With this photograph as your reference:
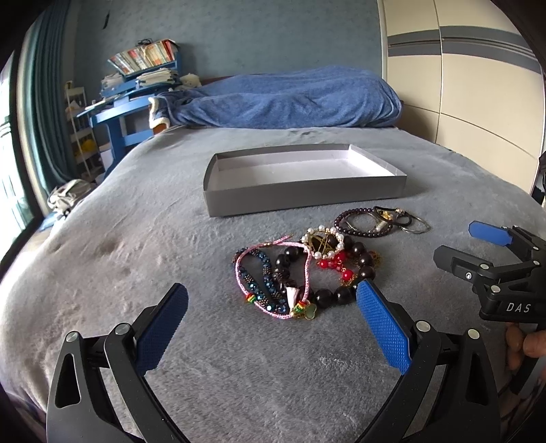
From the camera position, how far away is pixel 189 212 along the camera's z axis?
0.271 meters

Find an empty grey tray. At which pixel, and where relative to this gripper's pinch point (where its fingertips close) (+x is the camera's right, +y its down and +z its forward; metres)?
(300, 197), offset (0.034, -0.068, 0.124)

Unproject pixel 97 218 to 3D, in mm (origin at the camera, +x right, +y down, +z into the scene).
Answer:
(-285, -11, 253)

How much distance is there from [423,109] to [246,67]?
153.2cm

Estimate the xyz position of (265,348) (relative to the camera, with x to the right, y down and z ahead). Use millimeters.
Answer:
(-5, 79, 118)

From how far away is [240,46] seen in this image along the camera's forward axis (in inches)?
50.77

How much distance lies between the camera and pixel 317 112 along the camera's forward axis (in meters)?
0.944

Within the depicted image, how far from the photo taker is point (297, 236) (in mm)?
219

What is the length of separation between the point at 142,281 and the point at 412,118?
2047mm

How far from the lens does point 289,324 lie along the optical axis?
0.134m

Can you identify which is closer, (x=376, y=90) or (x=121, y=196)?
(x=121, y=196)

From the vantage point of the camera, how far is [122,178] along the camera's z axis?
39.3cm

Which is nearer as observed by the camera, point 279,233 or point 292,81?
point 279,233

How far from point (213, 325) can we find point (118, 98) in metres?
1.710

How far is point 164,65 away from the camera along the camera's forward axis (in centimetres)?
114.1

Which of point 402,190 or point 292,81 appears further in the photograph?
point 292,81

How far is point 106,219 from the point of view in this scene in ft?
0.830

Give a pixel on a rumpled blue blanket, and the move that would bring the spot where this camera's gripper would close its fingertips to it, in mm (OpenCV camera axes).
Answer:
(290, 99), offset (90, -683, 811)

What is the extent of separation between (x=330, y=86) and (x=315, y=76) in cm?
19.6
